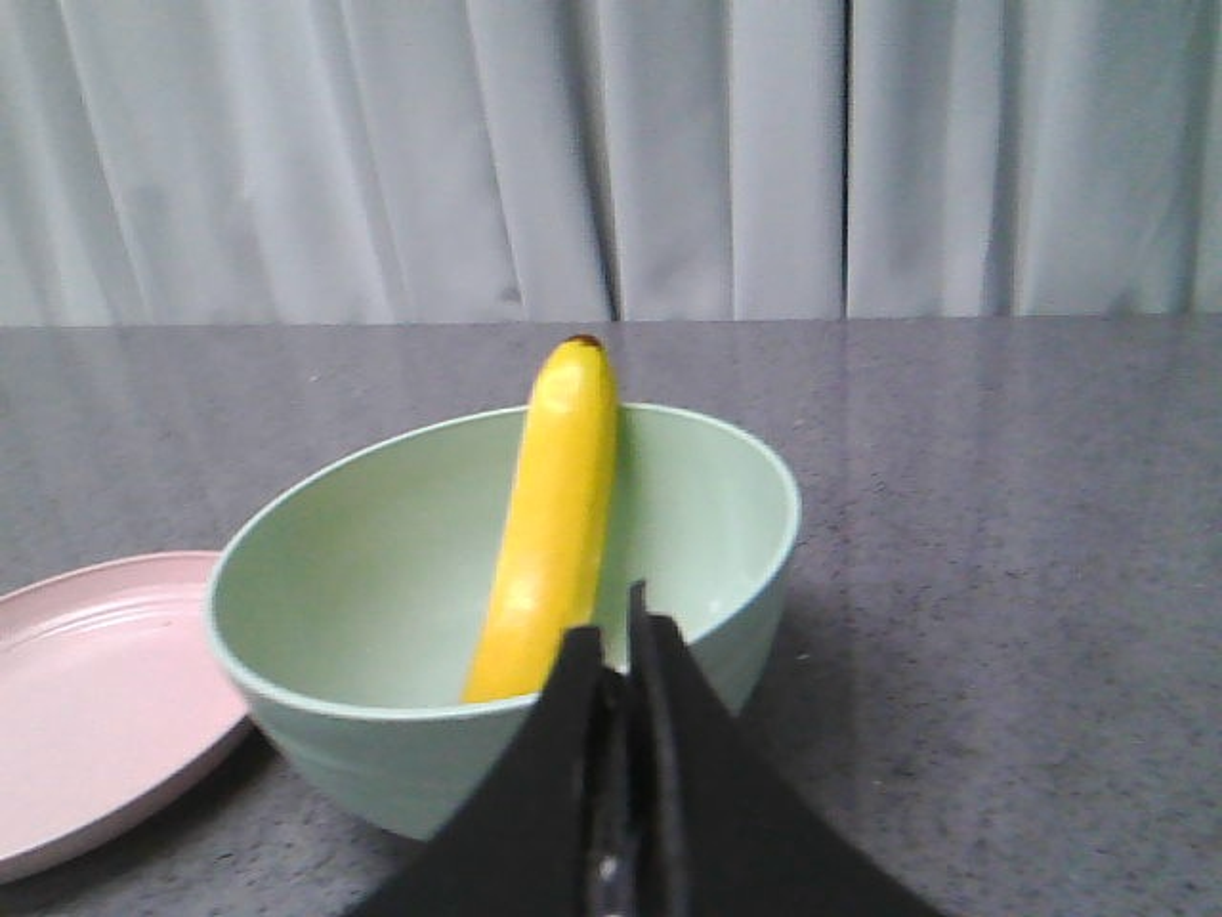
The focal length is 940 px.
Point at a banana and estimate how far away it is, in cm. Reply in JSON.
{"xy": [545, 581], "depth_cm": 35.0}
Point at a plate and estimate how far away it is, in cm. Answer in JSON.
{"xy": [121, 711], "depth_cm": 40.9}
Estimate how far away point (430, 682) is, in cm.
37.5
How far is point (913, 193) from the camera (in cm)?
70.6
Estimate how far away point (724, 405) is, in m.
0.64
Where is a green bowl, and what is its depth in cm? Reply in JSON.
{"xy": [350, 593], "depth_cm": 37.9}
